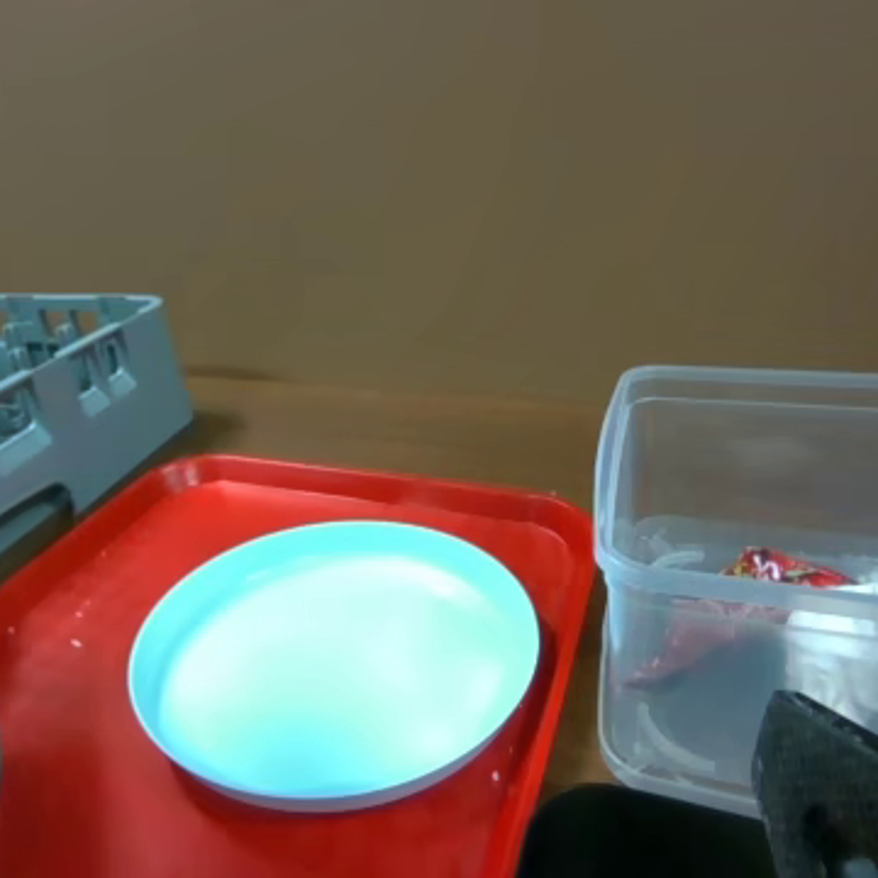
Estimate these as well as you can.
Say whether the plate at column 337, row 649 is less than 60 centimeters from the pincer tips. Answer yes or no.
Yes
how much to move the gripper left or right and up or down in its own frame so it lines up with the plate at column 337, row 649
Left: 2.0 centimeters, down: 17.7 centimeters
